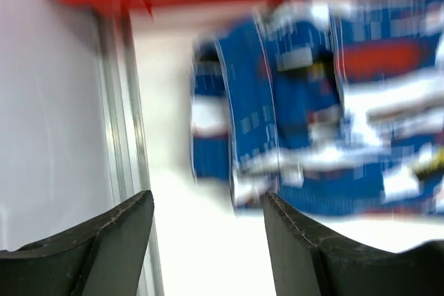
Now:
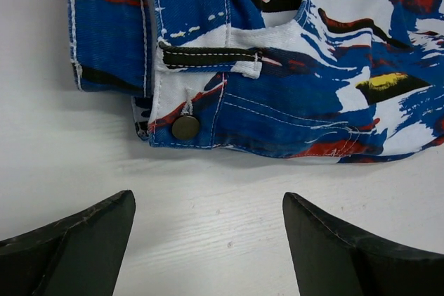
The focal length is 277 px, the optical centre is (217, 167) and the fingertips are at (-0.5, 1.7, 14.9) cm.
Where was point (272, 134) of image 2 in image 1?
[319, 208]
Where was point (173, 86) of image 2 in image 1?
[244, 184]
